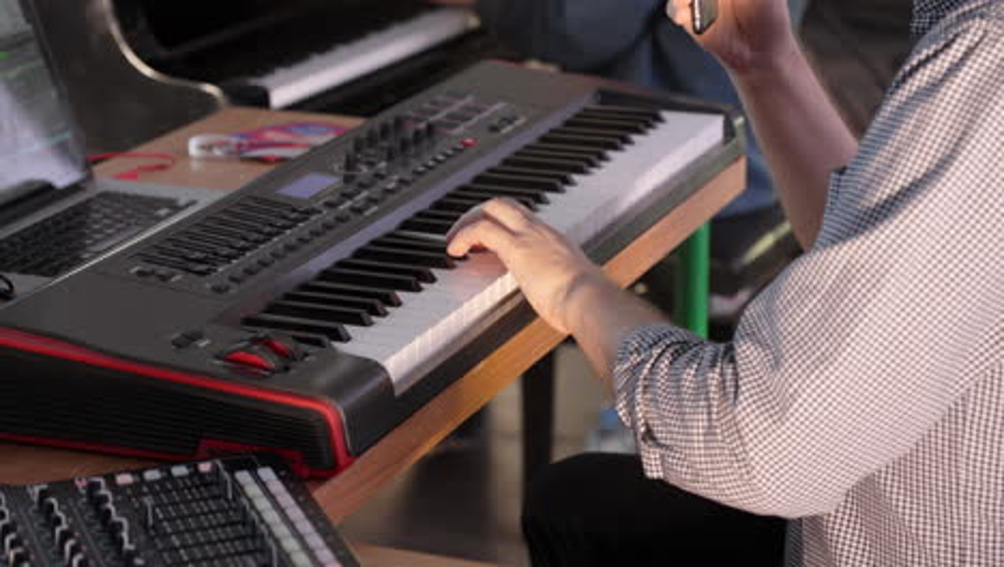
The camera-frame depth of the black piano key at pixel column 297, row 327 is 2.01 meters.
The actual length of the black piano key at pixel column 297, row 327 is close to 0.09 meters.
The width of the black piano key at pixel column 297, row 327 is 0.01 meters.
